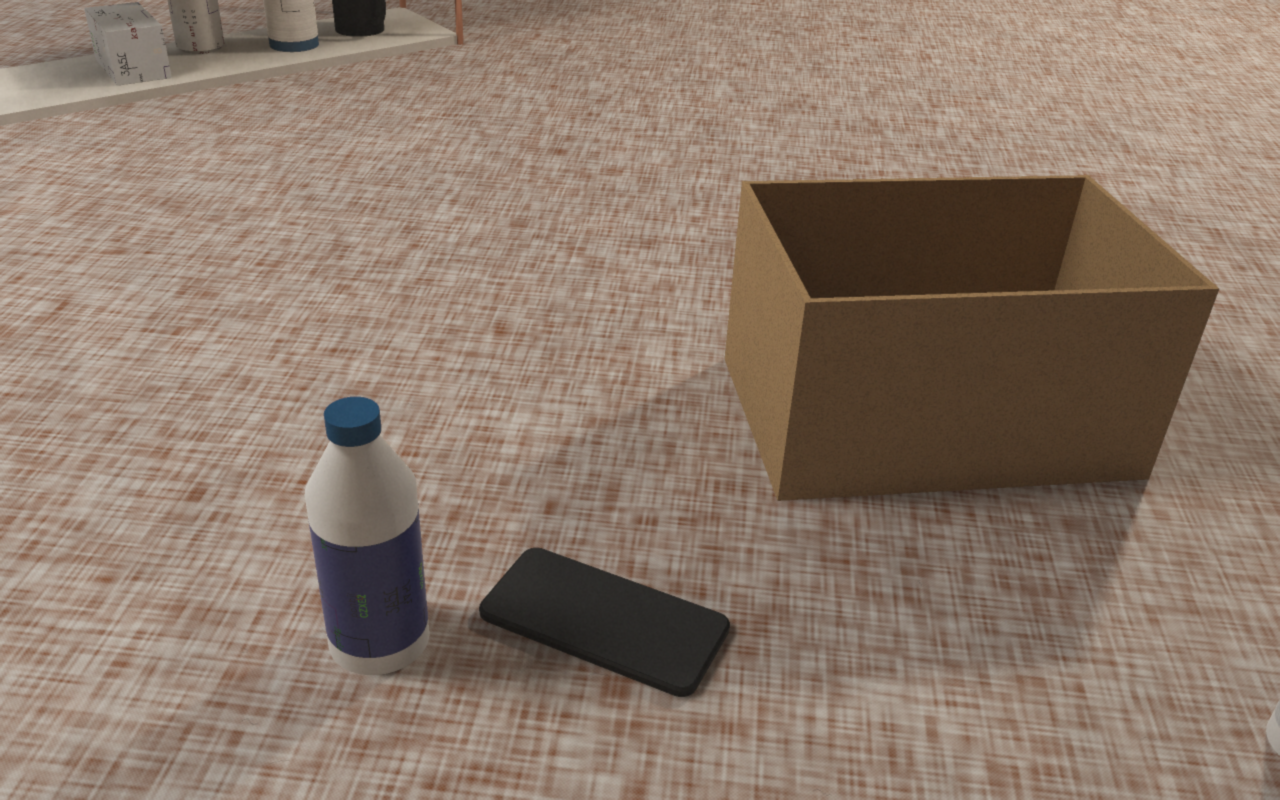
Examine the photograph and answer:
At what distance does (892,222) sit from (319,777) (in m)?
0.621

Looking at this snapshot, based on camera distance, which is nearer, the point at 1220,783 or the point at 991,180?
the point at 1220,783

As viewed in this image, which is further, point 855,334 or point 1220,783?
point 855,334

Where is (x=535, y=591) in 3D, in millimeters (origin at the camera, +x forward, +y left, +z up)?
(751, 69, -126)

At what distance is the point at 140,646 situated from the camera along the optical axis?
0.708m

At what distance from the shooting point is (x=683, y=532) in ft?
2.688

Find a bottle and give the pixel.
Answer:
(367, 544)

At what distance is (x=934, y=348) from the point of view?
2.606 feet

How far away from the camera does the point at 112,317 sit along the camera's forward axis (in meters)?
1.033

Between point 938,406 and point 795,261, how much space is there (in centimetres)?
20.4

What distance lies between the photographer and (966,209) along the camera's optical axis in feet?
3.148

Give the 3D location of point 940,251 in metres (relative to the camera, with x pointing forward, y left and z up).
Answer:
(0.979, -0.258, 0.128)

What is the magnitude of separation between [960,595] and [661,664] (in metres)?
0.220

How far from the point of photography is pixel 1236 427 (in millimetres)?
961

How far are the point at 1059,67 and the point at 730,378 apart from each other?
1085 millimetres

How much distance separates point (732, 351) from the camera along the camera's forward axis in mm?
983

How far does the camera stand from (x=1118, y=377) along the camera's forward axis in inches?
32.77

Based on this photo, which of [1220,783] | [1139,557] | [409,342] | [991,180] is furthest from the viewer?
[409,342]
